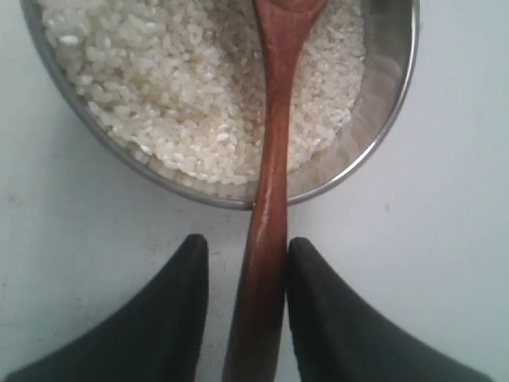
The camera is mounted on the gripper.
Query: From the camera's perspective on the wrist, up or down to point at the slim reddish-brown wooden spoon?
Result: Up
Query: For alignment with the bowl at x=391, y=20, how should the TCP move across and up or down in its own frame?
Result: Right: 5.7 centimetres, then up: 7.4 centimetres
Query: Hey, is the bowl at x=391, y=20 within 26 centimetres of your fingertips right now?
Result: Yes
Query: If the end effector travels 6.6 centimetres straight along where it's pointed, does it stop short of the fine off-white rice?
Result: No
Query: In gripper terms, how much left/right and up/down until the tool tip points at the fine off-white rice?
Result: Left: 1.9 centimetres, then up: 6.6 centimetres
